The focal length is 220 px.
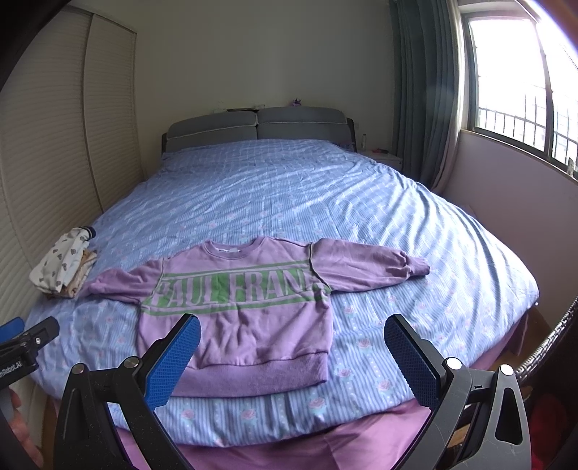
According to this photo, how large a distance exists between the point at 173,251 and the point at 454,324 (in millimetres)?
696

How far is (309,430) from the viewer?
23.2cm

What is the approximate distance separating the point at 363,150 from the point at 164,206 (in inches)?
86.83

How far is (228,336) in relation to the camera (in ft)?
1.16

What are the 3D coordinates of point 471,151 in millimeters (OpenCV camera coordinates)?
(1378, -746, 1168)

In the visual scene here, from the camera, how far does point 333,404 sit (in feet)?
0.84

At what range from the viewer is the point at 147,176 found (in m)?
2.08

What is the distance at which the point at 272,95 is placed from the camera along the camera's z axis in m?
1.88

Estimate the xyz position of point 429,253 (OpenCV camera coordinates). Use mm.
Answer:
(374, 13, 522)

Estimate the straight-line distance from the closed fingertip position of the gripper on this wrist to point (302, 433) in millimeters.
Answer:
241

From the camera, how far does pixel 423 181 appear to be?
1.75m

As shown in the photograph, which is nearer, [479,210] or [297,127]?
[479,210]

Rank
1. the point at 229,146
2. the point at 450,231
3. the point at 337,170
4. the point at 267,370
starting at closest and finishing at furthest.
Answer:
the point at 267,370, the point at 450,231, the point at 337,170, the point at 229,146

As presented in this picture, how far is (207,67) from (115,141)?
3.880 feet

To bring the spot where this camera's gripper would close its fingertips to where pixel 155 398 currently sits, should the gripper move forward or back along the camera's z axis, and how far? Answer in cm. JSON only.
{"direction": "back", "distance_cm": 7.1}

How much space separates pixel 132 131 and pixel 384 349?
107.27 inches

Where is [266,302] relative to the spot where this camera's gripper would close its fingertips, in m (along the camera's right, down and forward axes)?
(-0.049, 0.066, 0.287)

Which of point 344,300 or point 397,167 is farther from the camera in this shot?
point 397,167

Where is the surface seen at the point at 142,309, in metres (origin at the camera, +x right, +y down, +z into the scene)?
(-0.307, 0.125, 0.373)

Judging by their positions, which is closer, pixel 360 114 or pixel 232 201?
pixel 232 201

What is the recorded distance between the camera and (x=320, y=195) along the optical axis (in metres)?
0.82

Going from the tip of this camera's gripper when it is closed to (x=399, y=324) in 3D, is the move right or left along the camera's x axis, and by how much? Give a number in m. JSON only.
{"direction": "right", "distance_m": 0.049}

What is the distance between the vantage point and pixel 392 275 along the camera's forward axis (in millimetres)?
468

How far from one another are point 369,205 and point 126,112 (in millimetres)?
2451

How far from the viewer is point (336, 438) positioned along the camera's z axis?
22.0 cm

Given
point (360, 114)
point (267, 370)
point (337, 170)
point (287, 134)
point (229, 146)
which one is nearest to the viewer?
point (267, 370)

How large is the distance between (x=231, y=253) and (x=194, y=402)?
0.35m
